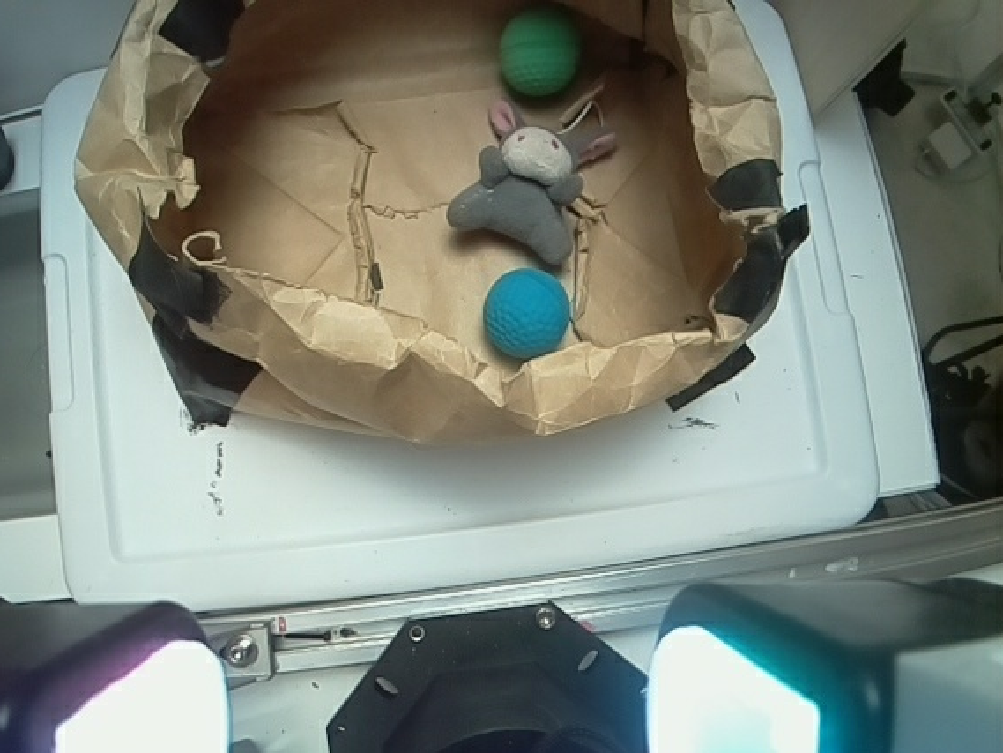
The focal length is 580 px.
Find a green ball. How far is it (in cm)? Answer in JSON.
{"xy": [540, 53], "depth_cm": 28.3}
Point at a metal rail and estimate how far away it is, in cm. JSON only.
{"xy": [587, 598], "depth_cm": 27.9}
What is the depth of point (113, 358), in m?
0.300
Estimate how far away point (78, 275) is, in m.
0.304
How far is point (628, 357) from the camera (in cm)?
19.0
